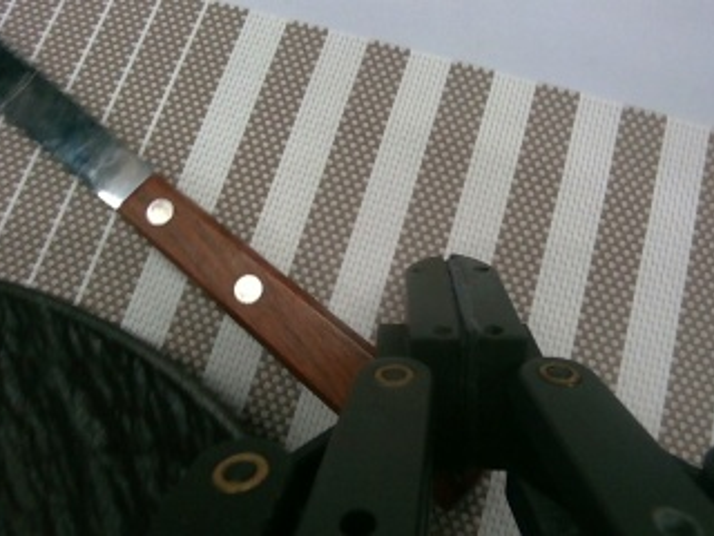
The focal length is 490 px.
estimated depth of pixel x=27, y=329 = 9.6 centimeters
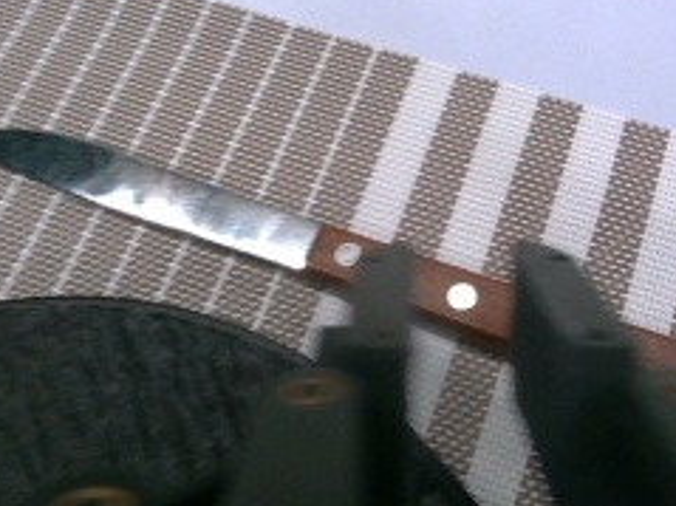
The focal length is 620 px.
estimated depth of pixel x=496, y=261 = 14.4 centimeters
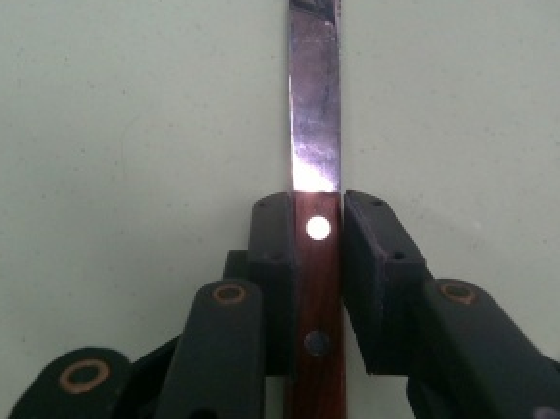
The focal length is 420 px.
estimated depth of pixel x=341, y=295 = 9.3 centimeters
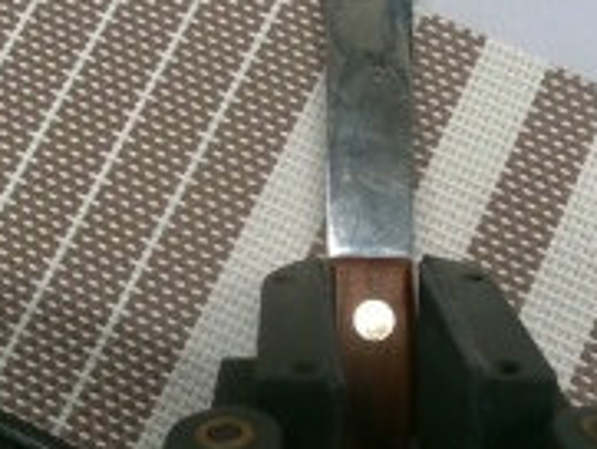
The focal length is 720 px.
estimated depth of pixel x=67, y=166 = 11.9 centimeters
